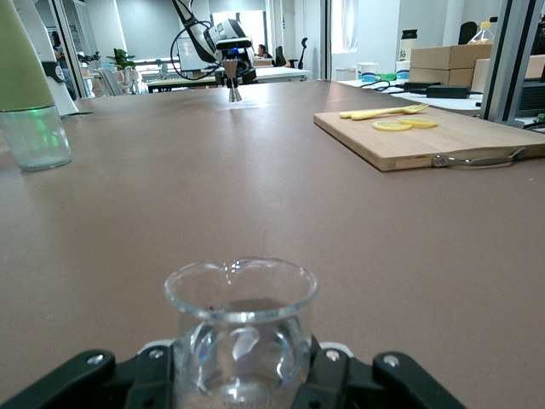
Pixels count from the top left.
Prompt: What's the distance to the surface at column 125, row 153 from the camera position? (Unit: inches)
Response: Maybe 20.6 in.

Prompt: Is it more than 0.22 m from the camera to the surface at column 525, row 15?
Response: yep

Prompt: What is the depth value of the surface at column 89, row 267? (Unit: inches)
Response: Looks like 9.1 in.

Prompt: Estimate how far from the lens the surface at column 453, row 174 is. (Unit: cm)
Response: Looks like 35.8 cm.

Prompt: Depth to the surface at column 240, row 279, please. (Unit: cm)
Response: Depth: 16.5 cm.

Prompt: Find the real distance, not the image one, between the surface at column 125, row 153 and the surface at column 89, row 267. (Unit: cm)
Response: approx 33.8 cm

